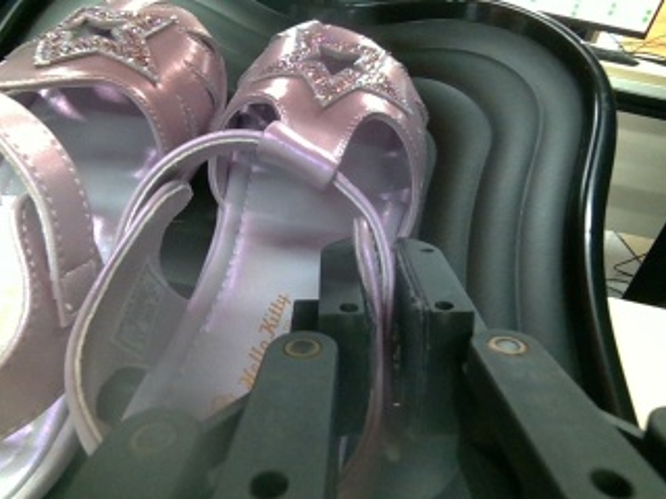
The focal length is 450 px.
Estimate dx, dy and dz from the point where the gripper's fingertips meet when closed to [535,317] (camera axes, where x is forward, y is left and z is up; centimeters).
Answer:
(3.4, -5.6, -1.6)

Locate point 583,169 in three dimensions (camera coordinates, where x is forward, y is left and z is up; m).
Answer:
(0.176, -0.098, 0.031)

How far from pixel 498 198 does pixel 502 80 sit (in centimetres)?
6.9

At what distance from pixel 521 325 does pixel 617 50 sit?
1574 millimetres

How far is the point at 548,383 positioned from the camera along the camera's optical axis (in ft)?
0.210

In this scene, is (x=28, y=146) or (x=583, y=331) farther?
(x=583, y=331)

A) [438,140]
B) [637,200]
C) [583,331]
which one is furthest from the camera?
[637,200]

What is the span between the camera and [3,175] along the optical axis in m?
0.144

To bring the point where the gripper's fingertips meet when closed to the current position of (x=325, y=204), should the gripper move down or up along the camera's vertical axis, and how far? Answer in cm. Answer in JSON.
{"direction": "up", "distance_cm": 2.1}

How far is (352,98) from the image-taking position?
13.9 centimetres

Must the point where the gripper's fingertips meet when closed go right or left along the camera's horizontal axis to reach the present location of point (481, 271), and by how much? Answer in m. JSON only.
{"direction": "right", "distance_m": 0.042}

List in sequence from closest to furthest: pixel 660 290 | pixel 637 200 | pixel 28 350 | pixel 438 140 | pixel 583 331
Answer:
pixel 28 350, pixel 583 331, pixel 438 140, pixel 660 290, pixel 637 200

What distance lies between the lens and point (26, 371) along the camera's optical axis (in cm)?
8.6

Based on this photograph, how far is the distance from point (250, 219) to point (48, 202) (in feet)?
0.234

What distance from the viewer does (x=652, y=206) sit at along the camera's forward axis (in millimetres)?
1307

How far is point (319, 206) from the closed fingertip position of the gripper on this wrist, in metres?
0.044

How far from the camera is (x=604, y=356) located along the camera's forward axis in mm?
136

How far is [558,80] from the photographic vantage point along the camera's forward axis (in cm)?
20.4

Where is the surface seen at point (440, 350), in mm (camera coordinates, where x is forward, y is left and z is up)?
(81, -19, -18)

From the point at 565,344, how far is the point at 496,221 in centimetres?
5.0

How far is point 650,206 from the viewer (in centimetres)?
131.2

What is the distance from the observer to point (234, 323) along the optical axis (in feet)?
0.443

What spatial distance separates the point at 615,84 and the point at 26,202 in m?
1.160

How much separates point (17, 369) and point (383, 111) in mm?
112

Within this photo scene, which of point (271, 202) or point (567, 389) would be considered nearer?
point (567, 389)

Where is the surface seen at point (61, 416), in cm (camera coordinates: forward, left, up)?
(8.8, 5.3, -3.3)
